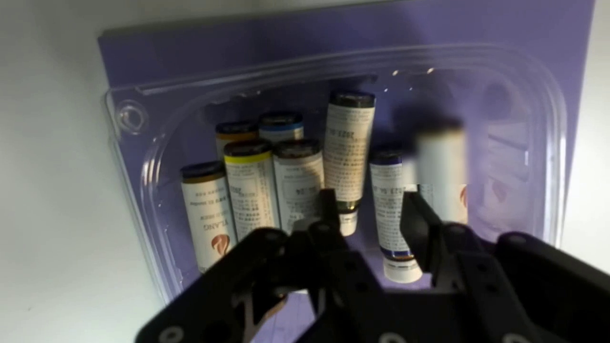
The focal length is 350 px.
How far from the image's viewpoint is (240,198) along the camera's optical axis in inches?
7.11

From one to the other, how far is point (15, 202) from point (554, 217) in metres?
0.348

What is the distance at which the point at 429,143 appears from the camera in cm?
18.4

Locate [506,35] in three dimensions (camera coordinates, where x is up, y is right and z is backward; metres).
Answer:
(0.070, 0.102, -0.178)

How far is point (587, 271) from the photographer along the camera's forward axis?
4.06 inches

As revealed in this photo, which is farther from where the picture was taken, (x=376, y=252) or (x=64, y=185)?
(x=64, y=185)

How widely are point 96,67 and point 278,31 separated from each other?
0.111 metres

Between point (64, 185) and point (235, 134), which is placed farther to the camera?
point (64, 185)

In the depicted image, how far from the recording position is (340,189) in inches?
7.23

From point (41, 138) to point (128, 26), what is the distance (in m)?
0.096

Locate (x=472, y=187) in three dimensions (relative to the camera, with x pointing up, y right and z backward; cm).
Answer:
(-0.9, 9.6, -20.3)

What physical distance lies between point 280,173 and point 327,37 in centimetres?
7.8

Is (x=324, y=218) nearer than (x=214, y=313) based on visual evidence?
No

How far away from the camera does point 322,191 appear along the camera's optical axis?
0.160 meters

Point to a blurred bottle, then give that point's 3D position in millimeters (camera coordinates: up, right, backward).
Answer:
(443,167), at (3, 71, -182)

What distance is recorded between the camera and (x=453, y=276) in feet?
0.338

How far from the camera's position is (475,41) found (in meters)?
0.180

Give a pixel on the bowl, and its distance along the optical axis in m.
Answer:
[556,142], 0.191 m

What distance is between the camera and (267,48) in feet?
0.634
